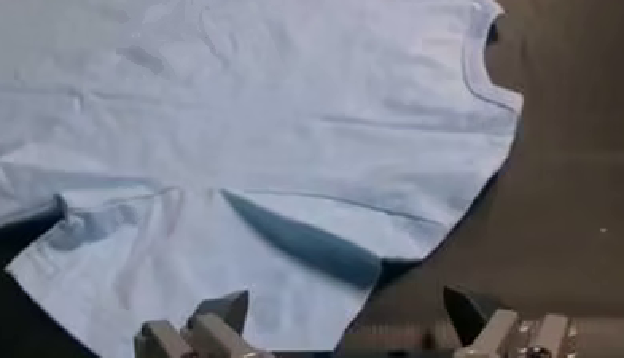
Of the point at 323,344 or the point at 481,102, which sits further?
the point at 481,102

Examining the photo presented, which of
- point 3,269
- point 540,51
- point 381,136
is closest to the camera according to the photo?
point 3,269

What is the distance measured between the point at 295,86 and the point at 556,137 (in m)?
0.179

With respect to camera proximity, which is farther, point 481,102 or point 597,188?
point 481,102

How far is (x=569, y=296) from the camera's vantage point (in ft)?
0.793

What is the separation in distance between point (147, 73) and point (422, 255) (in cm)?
25.5

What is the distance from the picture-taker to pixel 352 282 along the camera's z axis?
0.829 ft

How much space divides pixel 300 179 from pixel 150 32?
0.761 feet

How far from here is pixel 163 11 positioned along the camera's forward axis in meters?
0.477

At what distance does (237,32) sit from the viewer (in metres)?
0.442

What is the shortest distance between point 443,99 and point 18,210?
0.889ft

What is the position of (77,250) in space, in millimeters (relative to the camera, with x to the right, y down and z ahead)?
(-121, 37, 273)

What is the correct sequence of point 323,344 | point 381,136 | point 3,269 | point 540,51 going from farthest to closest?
1. point 540,51
2. point 381,136
3. point 3,269
4. point 323,344

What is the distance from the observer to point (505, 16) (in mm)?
450

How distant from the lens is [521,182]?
301 mm

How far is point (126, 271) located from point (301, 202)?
0.096 meters

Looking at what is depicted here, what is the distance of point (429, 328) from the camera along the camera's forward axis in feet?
0.768

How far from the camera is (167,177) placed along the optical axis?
31.0 cm

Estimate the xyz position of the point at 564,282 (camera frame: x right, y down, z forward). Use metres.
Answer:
(0.121, 0.050, 0.248)

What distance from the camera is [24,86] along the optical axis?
0.393 metres

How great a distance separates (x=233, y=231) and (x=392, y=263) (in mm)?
85

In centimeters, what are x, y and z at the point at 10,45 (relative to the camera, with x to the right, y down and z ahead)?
(-25.4, -11.3, 44.4)

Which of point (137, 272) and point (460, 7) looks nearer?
point (137, 272)
